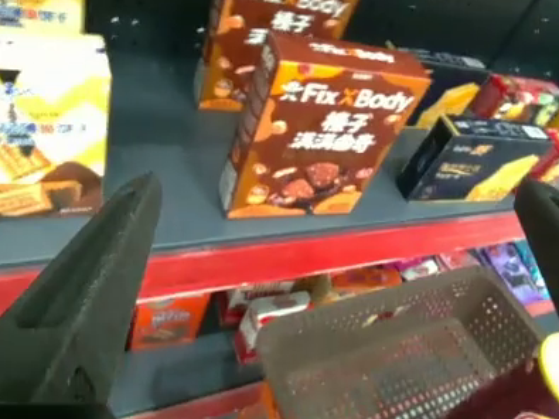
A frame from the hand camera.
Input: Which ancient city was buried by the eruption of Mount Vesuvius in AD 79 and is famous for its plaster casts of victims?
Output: Pompeii
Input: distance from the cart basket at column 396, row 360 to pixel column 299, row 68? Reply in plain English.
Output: Approximately 365 mm.
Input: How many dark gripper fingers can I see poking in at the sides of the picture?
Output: Two
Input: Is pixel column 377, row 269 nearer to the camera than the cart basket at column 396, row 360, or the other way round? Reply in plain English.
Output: That's the cart basket at column 396, row 360.
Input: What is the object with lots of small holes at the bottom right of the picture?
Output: A plastic basket
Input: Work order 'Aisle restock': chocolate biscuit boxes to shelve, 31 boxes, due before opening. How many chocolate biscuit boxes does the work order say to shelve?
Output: The work order says to shelve 31 boxes.
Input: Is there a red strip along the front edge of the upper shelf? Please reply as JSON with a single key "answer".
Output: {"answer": "yes"}
